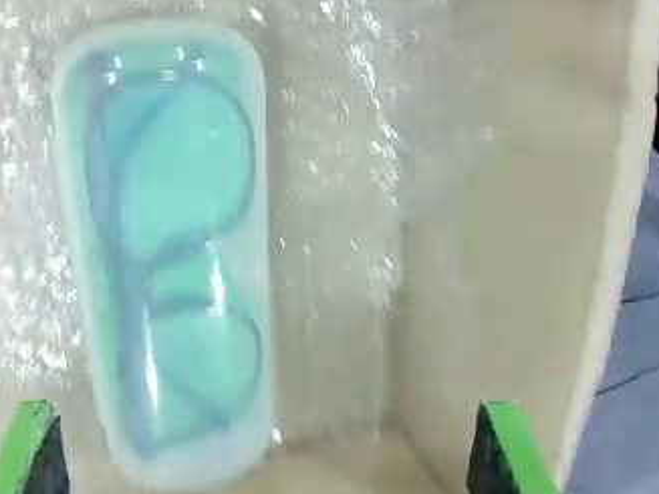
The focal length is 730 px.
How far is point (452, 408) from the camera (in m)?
0.261
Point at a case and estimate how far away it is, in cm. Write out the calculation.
Location: (168, 253)
Edges: (74, 258), (267, 253)
Span in pixels = √((267 - 74)² + (258 - 253)²) = 193 px
True span ≈ 5.9 cm
Distance from the camera = focal length × true span / span in pixels = 730 × 5.9 / 193 = 22.3 cm
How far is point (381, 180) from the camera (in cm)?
25.2
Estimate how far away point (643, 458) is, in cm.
197.8
